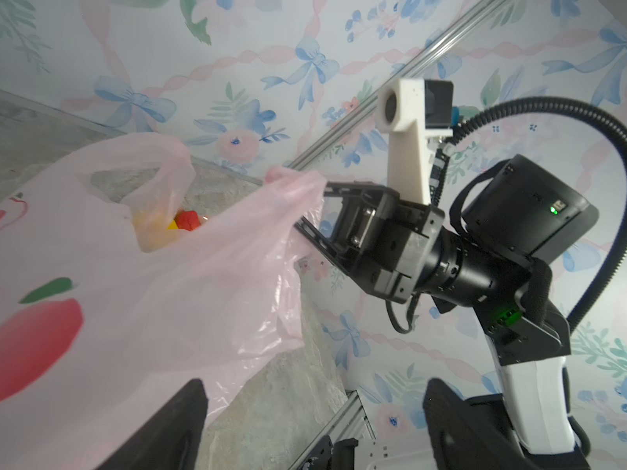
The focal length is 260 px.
The distance from the surface at (426, 70) to the surface at (528, 296) is 30.1 inches.
Straight-line distance, the surface at (315, 217) to the surface at (311, 382): 24.8 inches.
When the surface at (426, 70) and the surface at (528, 296) are compared by distance to the camera, the closer is the surface at (528, 296).
The camera sees the surface at (315, 217) at a depth of 7.3 inches.
The camera is separated from the surface at (126, 434) by 6.1 inches.
Measured in 3D, the distance from the surface at (126, 434) to the surface at (386, 120) is 10.1 inches.
